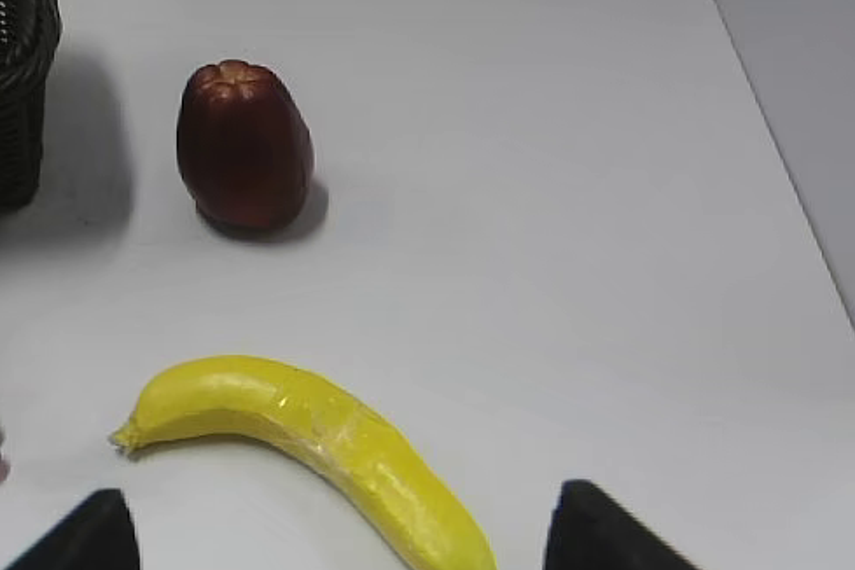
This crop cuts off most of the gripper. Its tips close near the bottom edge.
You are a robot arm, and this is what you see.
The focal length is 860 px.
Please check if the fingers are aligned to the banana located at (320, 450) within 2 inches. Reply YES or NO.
NO
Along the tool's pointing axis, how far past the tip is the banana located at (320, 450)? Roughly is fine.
22 centimetres
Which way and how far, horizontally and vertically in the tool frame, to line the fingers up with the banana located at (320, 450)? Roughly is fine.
1 centimetre to the left / 10 centimetres down
